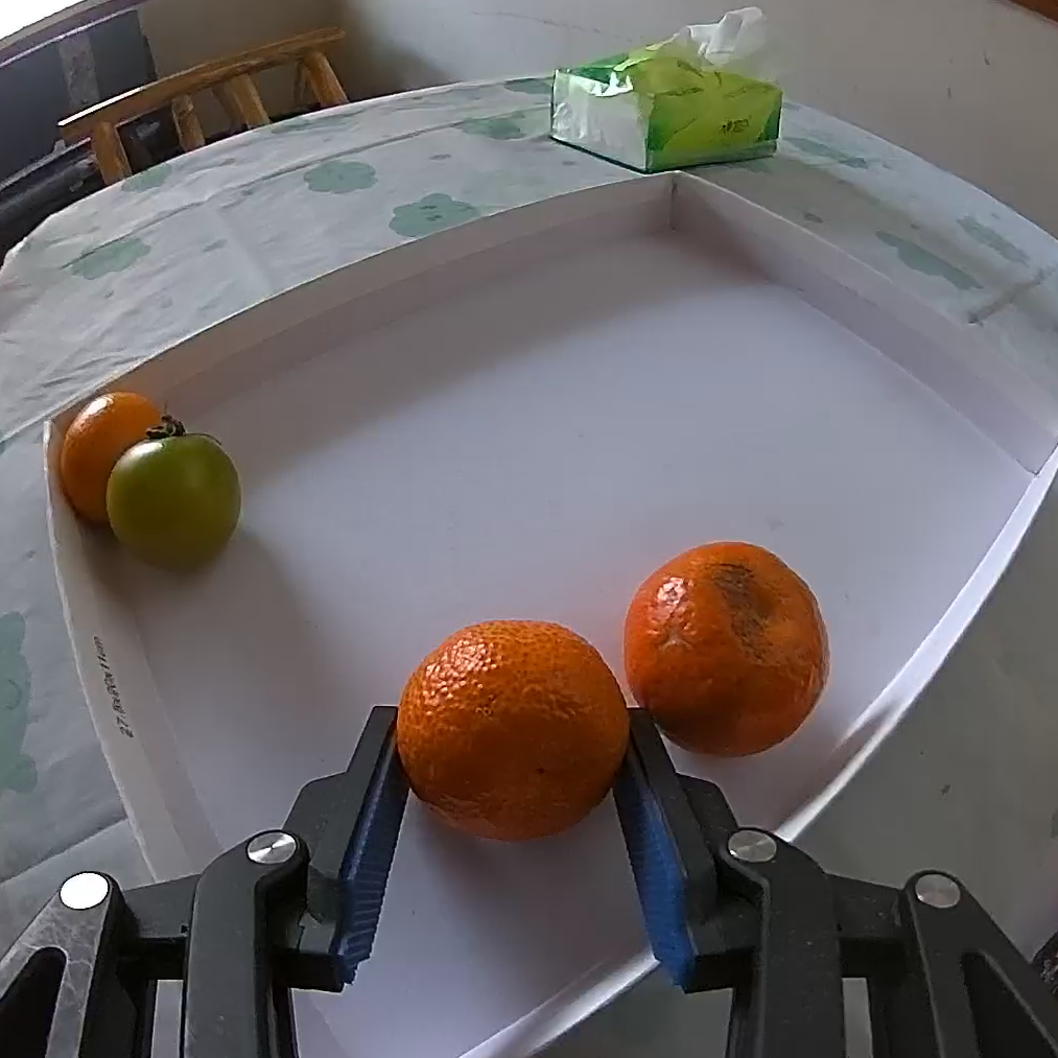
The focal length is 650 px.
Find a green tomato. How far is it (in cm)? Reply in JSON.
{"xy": [173, 490], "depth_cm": 14.0}
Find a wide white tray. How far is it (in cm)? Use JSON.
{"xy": [510, 409], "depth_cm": 19.3}
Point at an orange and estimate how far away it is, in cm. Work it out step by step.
Location: (510, 716)
Endpoints: (397, 730), (627, 730)
Apparent span = 627 − 397 = 230 px
Actual span ≈ 3.7 cm
Distance = focal length × actual span / apparent span = 650 × 3.7 / 230 = 10.5 cm
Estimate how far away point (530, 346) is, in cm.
21.2
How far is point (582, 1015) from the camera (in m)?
0.080
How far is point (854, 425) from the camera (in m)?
0.190
